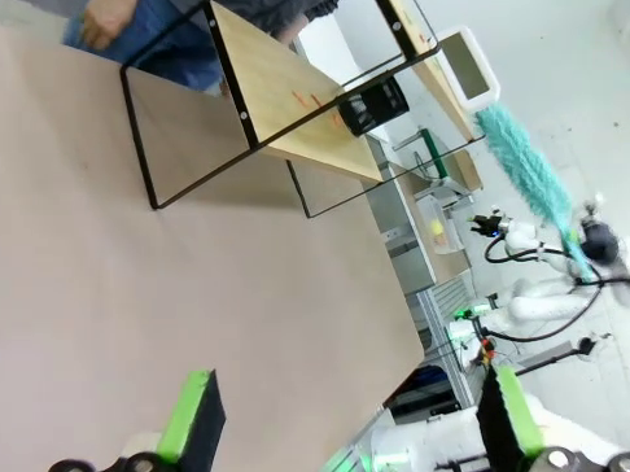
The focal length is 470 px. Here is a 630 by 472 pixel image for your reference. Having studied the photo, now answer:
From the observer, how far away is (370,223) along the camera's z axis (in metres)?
1.18

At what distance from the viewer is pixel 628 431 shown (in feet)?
9.48

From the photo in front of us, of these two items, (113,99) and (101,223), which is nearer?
(101,223)

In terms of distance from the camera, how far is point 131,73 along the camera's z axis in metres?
0.58

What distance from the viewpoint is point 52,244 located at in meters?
0.39

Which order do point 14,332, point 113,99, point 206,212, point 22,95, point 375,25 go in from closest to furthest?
point 14,332
point 22,95
point 113,99
point 206,212
point 375,25

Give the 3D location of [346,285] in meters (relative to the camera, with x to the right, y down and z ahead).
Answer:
(0.062, 0.098, 0.919)

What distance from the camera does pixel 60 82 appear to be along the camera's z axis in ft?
1.51

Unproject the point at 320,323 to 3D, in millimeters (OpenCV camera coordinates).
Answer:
(9, 145, 772)

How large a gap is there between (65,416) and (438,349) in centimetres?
195.0

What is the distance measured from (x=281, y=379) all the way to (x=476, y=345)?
5.436 ft

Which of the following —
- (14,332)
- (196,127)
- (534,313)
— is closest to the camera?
(14,332)

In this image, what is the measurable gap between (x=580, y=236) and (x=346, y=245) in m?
0.53

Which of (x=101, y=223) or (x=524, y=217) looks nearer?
(x=101, y=223)

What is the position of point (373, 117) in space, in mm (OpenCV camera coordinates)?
(96, -193, 746)

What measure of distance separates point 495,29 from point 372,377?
291.7 centimetres

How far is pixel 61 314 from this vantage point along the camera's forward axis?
371 millimetres

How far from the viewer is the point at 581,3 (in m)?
2.64

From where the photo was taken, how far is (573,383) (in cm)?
314.1

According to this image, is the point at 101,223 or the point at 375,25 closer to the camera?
the point at 101,223

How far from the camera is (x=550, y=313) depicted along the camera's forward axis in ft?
6.41

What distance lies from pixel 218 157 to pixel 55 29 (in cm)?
115.9

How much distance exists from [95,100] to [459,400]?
6.615 feet
